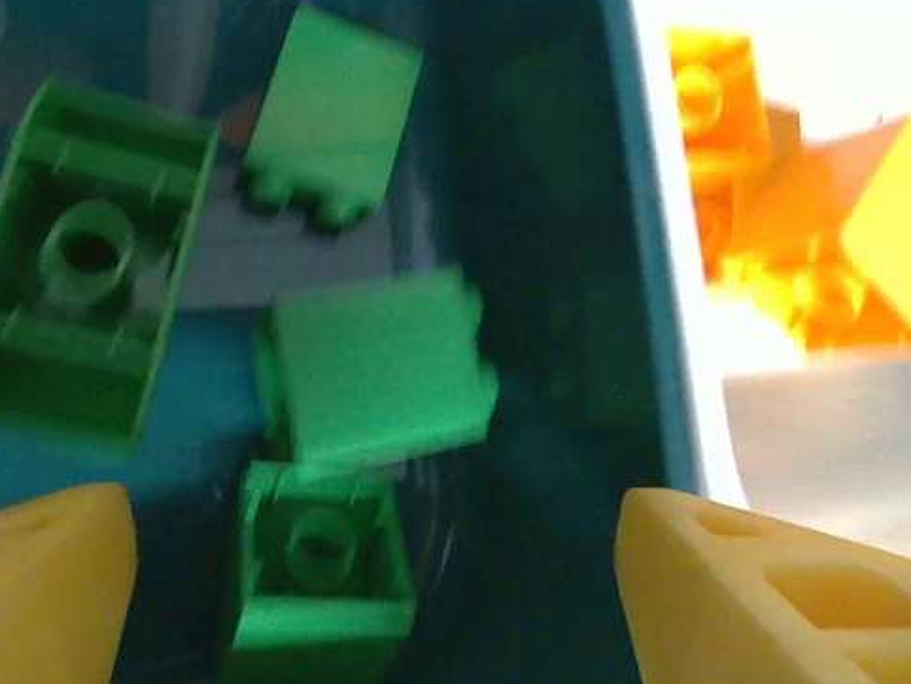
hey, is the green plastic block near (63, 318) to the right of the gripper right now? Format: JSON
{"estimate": false}
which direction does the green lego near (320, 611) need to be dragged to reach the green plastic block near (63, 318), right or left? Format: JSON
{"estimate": "left"}
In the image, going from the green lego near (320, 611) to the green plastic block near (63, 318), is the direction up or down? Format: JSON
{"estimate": "up"}
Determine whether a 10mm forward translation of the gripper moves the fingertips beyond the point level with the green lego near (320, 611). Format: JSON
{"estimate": false}
